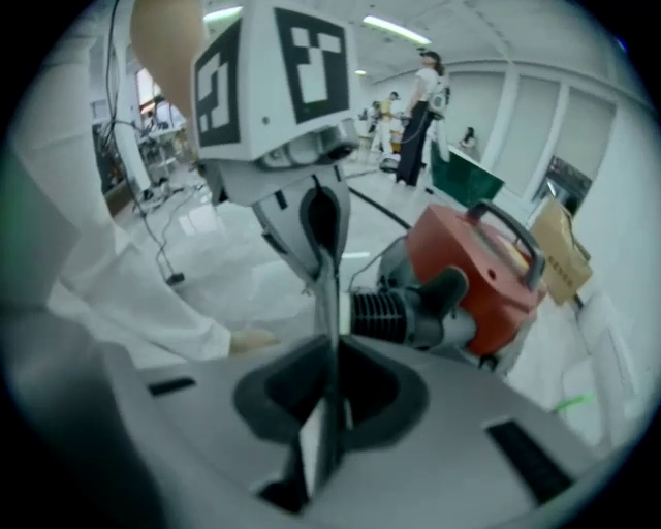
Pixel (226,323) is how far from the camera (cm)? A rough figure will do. Approximately 44 cm.
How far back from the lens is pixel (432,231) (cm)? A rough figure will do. It's about 17 cm away.
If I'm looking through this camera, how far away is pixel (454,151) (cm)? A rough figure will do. Looks like 151 cm.
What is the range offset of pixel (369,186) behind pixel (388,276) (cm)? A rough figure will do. The gap is 123 cm.
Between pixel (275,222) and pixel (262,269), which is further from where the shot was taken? Pixel (262,269) is the farther one.
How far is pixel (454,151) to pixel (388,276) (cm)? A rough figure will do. The distance is about 249 cm.
